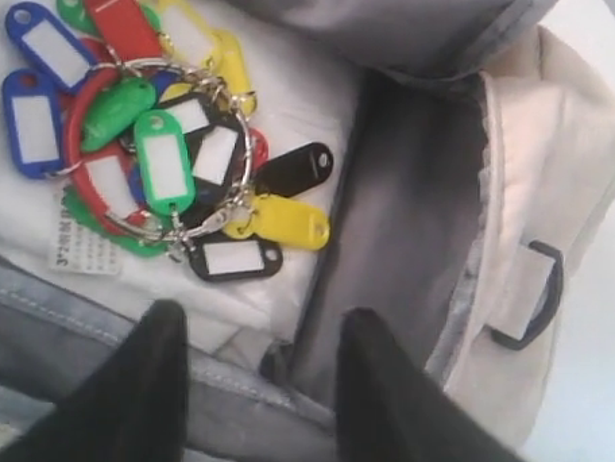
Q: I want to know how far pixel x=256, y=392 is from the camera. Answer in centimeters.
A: 24.9 cm
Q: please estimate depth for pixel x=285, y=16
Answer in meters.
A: 0.296 m
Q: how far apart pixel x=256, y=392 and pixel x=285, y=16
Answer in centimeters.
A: 16.3 cm
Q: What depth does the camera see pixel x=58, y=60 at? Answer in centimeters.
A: 26.6 cm
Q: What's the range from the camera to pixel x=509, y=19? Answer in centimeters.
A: 27.5 cm
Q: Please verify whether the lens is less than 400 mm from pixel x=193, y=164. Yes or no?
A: yes
